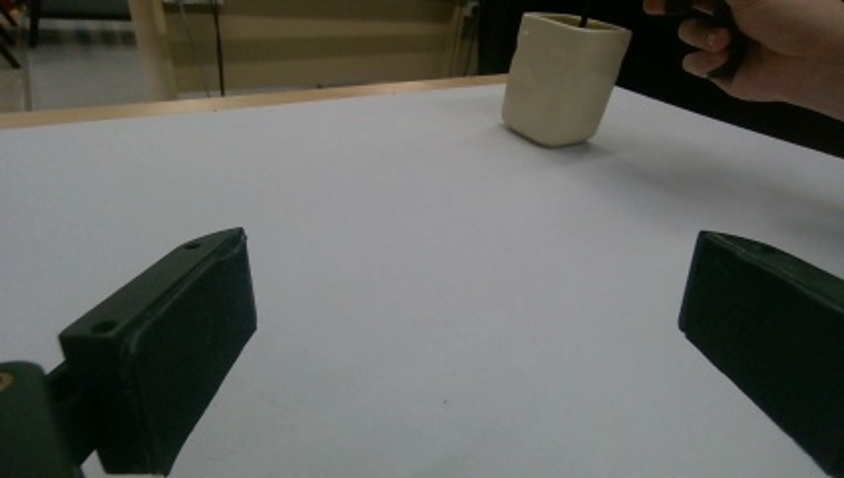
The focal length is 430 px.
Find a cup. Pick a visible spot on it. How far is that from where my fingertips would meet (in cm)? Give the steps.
Where the fingertips would meet: pixel (460, 246), depth ≈ 11.2 cm
Cup: pixel (562, 80), depth ≈ 38.2 cm
Ahead = object depth - fingertip depth = 38.2 - 11.2 = 27.0 cm
Right of the fingertips ≈ 11.4 cm
Down from the fingertips ≈ -14.3 cm
Straight-line distance = √(ahead² + right² + down²) = √(27.0² + 11.4² + (-14.3)²) = 32.6 cm
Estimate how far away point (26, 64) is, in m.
2.421
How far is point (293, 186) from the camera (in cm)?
30.1
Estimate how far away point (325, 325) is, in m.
0.202
